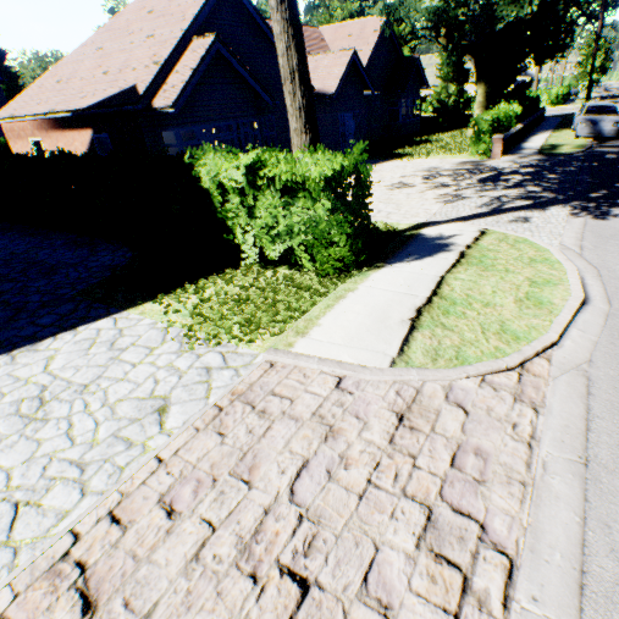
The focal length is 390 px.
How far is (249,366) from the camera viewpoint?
17.2 ft

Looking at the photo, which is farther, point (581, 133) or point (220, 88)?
point (581, 133)

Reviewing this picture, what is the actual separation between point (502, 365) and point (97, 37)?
21.5 m

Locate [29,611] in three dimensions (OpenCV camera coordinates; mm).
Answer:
(-1923, 2081, 3046)

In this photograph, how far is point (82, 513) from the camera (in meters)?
3.68

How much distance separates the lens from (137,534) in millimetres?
3408

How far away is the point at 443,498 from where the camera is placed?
321cm

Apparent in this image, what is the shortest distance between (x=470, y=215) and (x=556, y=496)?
7.85 m

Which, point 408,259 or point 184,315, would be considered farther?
point 408,259

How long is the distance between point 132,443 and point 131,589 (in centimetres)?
154

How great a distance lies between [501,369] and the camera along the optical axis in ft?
14.5

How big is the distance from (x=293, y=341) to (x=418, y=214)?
6572 mm

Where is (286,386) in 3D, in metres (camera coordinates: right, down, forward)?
(-0.26, 0.90, 4.74)

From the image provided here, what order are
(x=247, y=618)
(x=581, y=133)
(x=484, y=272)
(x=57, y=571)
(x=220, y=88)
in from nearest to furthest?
(x=247, y=618) → (x=57, y=571) → (x=484, y=272) → (x=220, y=88) → (x=581, y=133)

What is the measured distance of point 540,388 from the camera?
13.5 ft

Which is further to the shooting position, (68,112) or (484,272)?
(68,112)

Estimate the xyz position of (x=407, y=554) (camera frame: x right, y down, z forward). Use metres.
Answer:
(0.72, 1.76, 2.90)

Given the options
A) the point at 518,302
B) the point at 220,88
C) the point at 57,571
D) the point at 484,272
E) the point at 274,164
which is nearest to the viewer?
the point at 57,571

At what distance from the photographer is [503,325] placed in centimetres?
510

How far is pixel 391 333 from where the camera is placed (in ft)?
17.3

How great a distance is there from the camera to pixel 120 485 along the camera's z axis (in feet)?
12.7

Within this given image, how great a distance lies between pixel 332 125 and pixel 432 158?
5990 millimetres

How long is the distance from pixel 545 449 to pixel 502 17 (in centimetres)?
2406
